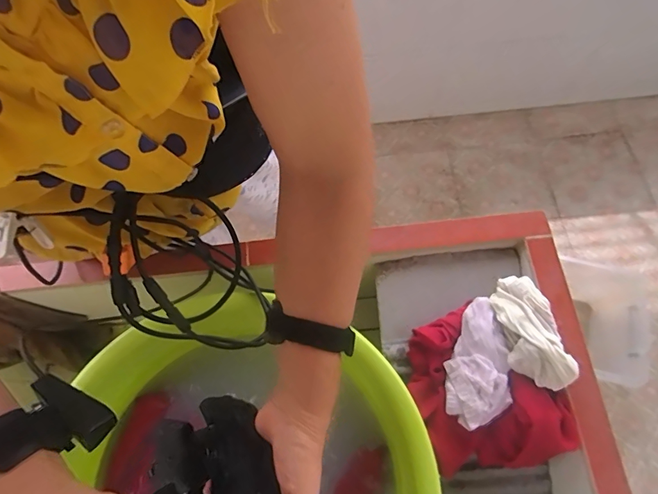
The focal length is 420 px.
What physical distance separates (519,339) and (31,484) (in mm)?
440

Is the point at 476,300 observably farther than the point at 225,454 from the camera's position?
Yes

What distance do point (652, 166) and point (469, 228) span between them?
119.5 centimetres

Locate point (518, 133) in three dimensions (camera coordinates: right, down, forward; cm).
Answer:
(61.7, -37.1, 135.7)

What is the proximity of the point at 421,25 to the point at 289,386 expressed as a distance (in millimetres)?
1465

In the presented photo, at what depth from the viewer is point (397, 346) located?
0.520m

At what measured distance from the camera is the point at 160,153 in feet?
0.950

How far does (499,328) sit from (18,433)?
17.64 inches

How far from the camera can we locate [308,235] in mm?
325

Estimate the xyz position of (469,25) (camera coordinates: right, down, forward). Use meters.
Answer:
(0.462, -0.731, 1.376)

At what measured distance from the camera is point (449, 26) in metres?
1.409

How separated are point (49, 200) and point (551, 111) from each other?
1.415m

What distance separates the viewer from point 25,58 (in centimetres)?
19.4

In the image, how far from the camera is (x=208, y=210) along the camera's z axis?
430 mm

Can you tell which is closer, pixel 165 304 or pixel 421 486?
pixel 165 304

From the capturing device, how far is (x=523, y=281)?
19.03 inches

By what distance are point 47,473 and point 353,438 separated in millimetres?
327

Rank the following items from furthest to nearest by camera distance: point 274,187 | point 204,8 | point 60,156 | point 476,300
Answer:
point 274,187
point 476,300
point 60,156
point 204,8

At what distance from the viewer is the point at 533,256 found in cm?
51.4

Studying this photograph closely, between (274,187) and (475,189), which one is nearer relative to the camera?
(274,187)

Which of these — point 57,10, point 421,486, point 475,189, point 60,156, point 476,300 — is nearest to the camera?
point 57,10

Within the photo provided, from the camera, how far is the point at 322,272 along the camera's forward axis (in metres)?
0.324

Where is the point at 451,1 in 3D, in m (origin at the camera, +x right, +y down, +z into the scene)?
(0.391, -0.780, 1.326)
